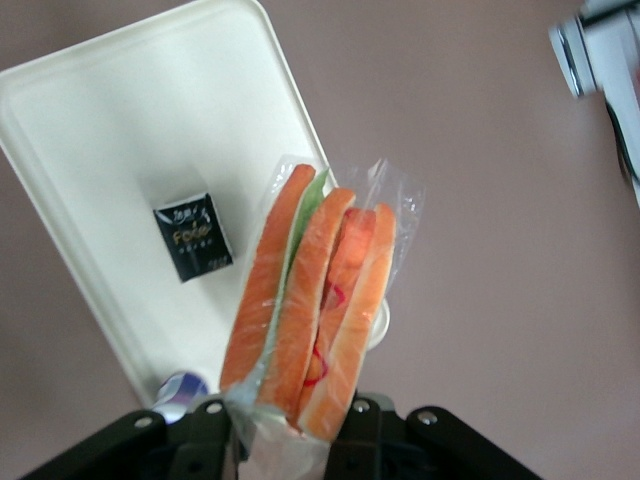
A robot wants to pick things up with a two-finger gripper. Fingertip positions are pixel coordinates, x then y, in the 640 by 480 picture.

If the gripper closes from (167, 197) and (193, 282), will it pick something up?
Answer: Yes

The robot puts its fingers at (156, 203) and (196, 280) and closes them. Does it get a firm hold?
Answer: Yes

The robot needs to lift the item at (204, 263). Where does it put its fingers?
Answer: [[161, 247], [234, 222]]

